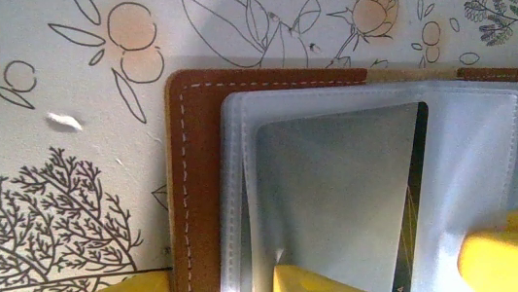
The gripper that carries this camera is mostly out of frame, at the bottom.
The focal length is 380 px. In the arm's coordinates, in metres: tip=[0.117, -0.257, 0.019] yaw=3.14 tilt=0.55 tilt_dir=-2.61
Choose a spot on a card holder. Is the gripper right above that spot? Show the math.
Card holder: pixel (315, 160)
Where the gripper would land: (221, 287)
Offset right in the picture ≈ 0.024 m
Offset up in the picture ≈ 0.031 m
Picture right, in the arm's axes = (cos(yaw), sin(yaw)) = (cos(3.14), sin(3.14)) = (-1.000, 0.002)
Picture up, in the arm's axes = (-sin(yaw), cos(yaw)) = (-0.002, -1.000)
Move = offset right × picture right + offset up × picture up = 0.024 × (-1.000, 0.002) + 0.031 × (-0.002, -1.000) = (-0.024, -0.031) m
Target = tip + move = (0.117, -0.257) + (-0.024, -0.031) = (0.093, -0.288) m
Length of the move = √((-0.024)² + (-0.031)²) = 0.039 m
Lined up (within 0.02 m)? 0.039 ≥ 0.02, so no
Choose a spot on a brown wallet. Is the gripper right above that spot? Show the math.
Brown wallet: pixel (196, 93)
Where the gripper would land: (221, 287)
Offset right in the picture ≈ -0.005 m
Offset up in the picture ≈ 0.048 m
Picture right, in the arm's axes = (cos(yaw), sin(yaw)) = (cos(3.14), sin(3.14)) = (-1.000, 0.002)
Picture up, in the arm's axes = (-sin(yaw), cos(yaw)) = (-0.002, -1.000)
Move = offset right × picture right + offset up × picture up = -0.005 × (-1.000, 0.002) + 0.048 × (-0.002, -1.000) = (0.005, -0.048) m
Target = tip + move = (0.117, -0.257) + (0.005, -0.048) = (0.122, -0.305) m
Length of the move = √(0.005² + (-0.048)²) = 0.048 m
Lined up (within 0.02 m)? 0.048 ≥ 0.02, so no
